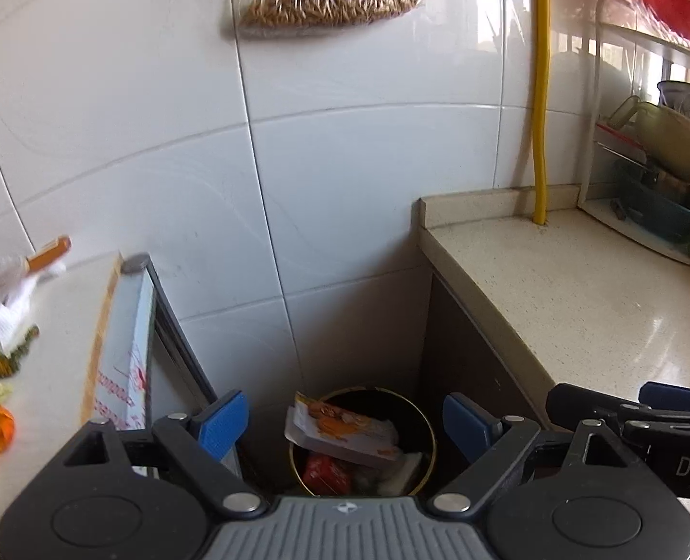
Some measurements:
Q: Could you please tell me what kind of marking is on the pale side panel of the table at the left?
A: It has red printed lettering on it.
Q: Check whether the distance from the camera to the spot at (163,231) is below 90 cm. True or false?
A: true
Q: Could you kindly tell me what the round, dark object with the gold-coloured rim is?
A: It is a trash bin with some rubbish inside.
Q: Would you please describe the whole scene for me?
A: The view looks into a corner with glossy white wall tiles, between a pale table on the left and a stone-like worktop on the right. Some household items sit on both surfaces, and there is a container with discarded things in the gap between them. Dark gripper parts with blue pads fill the bottom of the view.
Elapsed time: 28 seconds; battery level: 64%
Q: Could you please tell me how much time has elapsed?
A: The elapsed time is 28 seconds.
